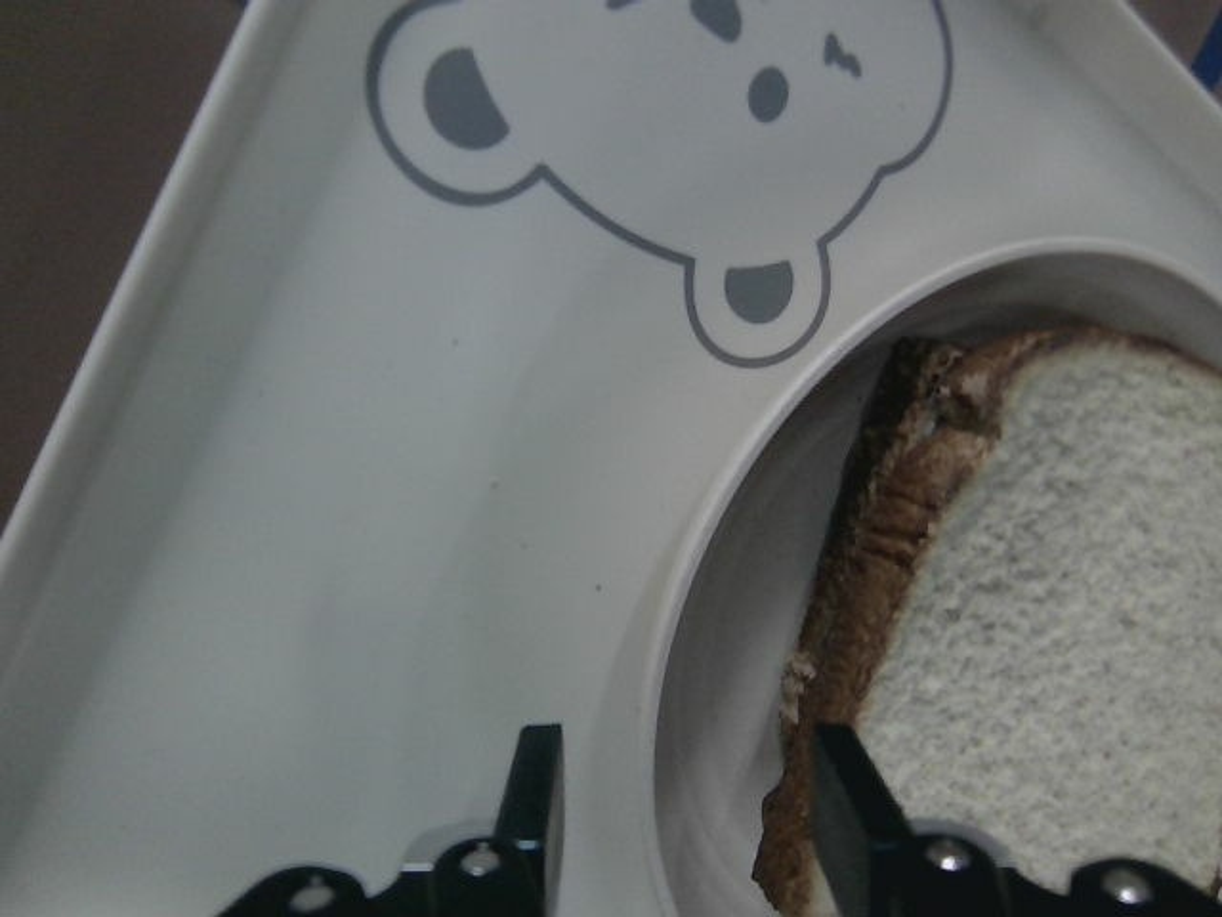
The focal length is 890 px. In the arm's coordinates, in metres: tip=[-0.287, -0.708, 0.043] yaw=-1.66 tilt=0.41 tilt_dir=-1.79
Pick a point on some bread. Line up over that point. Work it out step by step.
Bread: at (1012, 631)
Going straight down, the gripper lands at: (604, 696)
Error right in the picture ≈ 0.075 m
Error up in the picture ≈ 0.017 m
Picture right, in the arm's axes = (cos(yaw), sin(yaw)) = (cos(-1.66), sin(-1.66)) = (-0.089, -0.996)
Picture up, in the arm's axes = (-sin(yaw), cos(yaw)) = (0.996, -0.089)
Move = error right × picture right + error up × picture up = 0.075 × (-0.089, -0.996) + 0.017 × (0.996, -0.089) = (0.010, -0.076) m
New position = tip + move = (-0.287, -0.708) + (0.010, -0.076) = (-0.277, -0.784) m
Distance to move = √(0.010² + (-0.076)²) = 0.077 m
Lined up already (within 0.02 m)? 0.077 ≥ 0.02, so no
